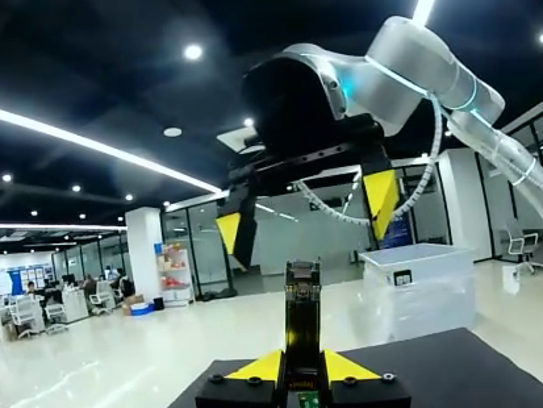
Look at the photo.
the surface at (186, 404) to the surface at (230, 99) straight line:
10 feet
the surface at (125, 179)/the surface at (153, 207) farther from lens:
the surface at (153, 207)
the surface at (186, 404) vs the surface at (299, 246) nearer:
the surface at (186, 404)
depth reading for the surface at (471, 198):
15 feet
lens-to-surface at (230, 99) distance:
10 feet
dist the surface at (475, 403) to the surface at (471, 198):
19 feet
